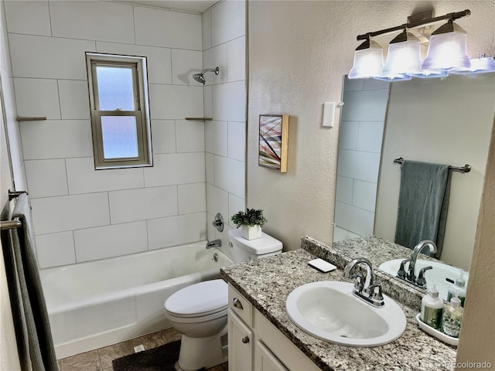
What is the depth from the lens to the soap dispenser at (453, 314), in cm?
114.0
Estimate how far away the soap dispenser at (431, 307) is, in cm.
119.3
